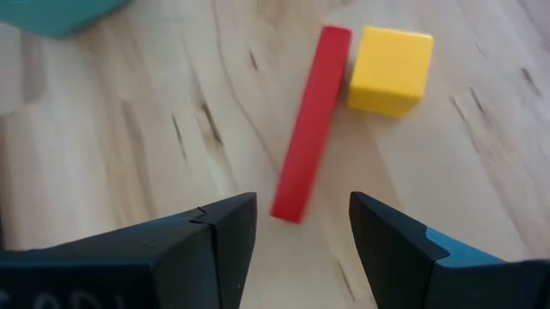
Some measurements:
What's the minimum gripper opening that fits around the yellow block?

3.0 cm

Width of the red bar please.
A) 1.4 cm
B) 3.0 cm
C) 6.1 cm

A

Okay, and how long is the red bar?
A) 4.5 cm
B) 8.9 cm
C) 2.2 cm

B

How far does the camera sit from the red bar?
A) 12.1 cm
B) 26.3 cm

A

